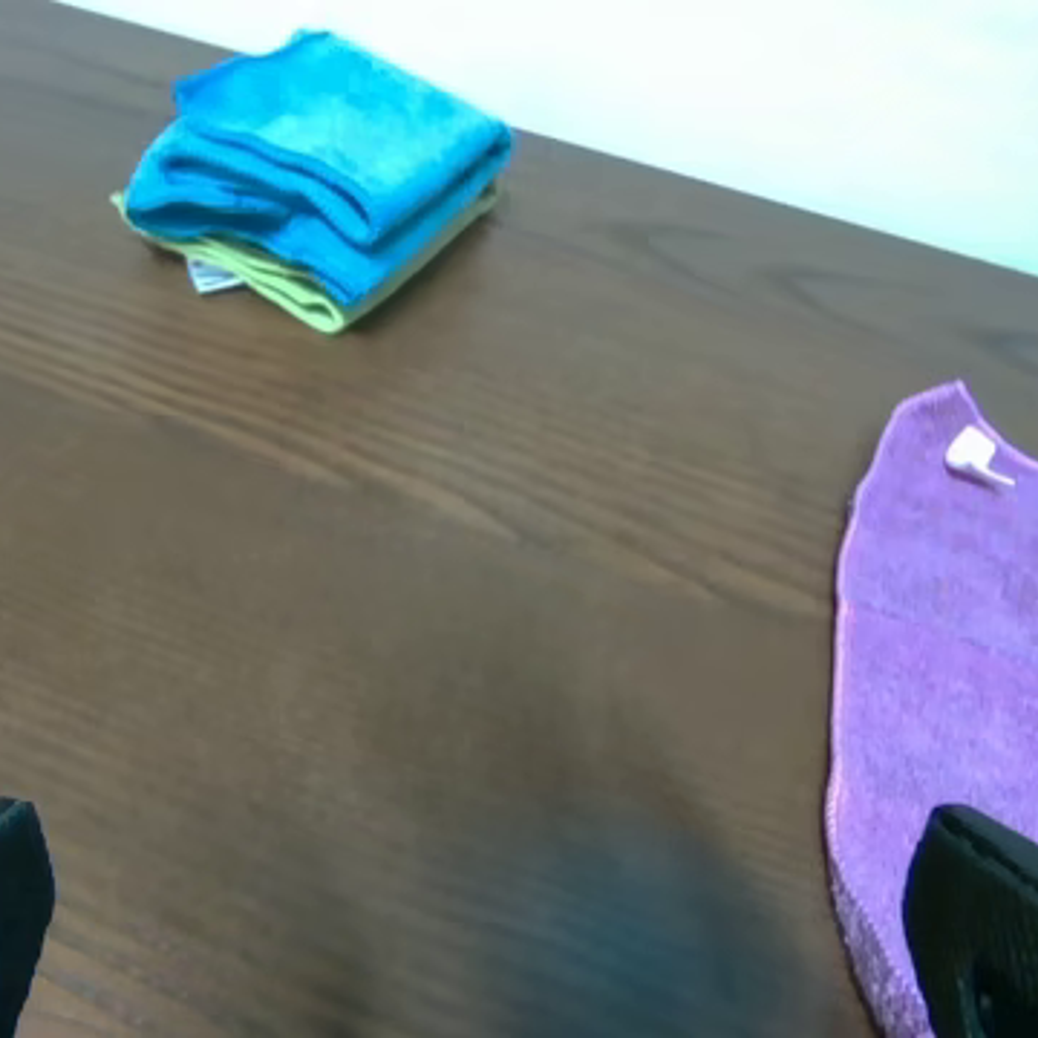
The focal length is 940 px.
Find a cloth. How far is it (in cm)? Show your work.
Pixel: (321, 160)
Edge pixels: (177, 104), (442, 232)
Apparent size = sqrt((442 - 177)^2 + (232 - 104)^2) = 294 px
True size ≈ 11.7 cm
Distance = focal length * true size / apparent size = 940 * 11.7 / 294 = 37.4 cm
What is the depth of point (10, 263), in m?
0.39
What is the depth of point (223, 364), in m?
0.36
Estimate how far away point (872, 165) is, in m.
0.56
